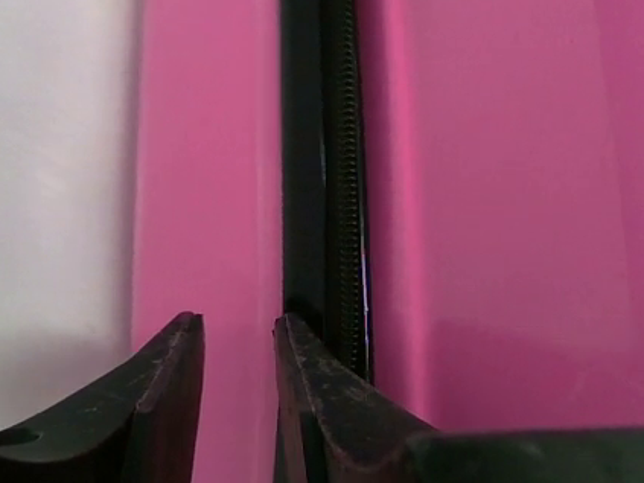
Is point (136, 38) farther from the camera than point (66, 401)? True or false?
True.
Is point (72, 261) farther from the camera than point (405, 345)? True or false?
True.
How far away from the viewer does point (416, 243) sit? Tell me briefly.
Estimated at 152 mm.
What's the z-distance of point (311, 287) from the camera? Answer in a sentence.
It's roughly 146 mm from the lens.
What is the true 3D distance from point (312, 133) to point (72, 261)? Answer in a sentence.
It's about 109 mm.
what is distance between point (311, 287) and point (405, 345)
Tell me briefly.
Around 27 mm, point to point.
